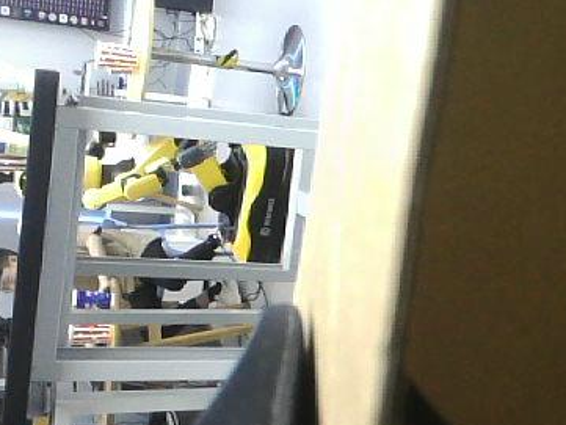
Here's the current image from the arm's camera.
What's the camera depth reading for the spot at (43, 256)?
177 cm
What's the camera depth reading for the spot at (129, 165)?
358 cm
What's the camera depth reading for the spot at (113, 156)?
359 cm
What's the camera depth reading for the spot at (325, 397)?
10 cm
